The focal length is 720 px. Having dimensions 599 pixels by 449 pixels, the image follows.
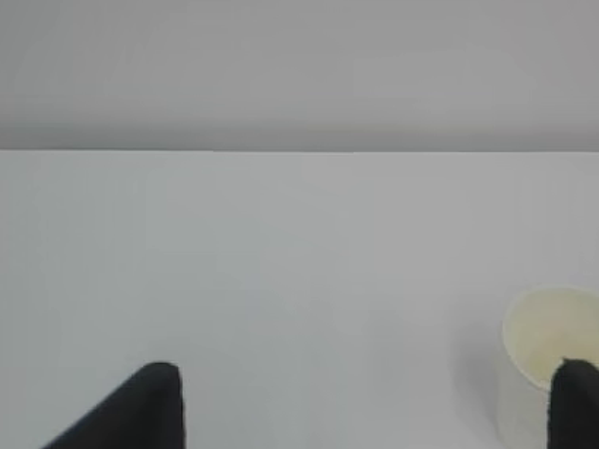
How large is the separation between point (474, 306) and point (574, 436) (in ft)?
1.26

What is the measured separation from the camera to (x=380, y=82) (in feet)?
1.93

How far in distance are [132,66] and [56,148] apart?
0.12 meters

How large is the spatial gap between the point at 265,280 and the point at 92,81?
0.24 metres

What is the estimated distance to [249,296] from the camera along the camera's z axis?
0.49 metres

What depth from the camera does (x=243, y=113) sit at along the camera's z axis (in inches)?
24.48

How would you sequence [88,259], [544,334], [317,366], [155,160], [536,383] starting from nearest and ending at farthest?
[536,383] → [544,334] → [317,366] → [88,259] → [155,160]

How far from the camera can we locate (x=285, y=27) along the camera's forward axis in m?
0.56

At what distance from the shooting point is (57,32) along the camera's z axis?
0.58 meters

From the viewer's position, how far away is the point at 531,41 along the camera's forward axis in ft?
1.82

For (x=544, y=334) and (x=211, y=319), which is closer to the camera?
(x=544, y=334)

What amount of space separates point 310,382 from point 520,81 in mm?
309

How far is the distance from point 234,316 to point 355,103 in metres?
0.22

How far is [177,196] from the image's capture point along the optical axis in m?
0.57

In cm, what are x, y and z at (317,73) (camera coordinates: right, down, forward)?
(1.5, -12.3, 58.8)

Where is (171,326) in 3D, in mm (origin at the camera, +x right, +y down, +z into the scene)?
(-83, 67, 480)

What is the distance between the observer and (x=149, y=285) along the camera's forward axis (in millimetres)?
507

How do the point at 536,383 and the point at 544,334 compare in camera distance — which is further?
the point at 544,334

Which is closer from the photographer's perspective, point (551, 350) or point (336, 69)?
point (551, 350)

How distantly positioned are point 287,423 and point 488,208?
0.23m

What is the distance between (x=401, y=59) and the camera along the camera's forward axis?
22.55 inches

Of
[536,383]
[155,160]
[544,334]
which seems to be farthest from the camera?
[155,160]

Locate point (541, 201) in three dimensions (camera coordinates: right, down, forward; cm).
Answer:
(18.9, -1.8, 55.1)
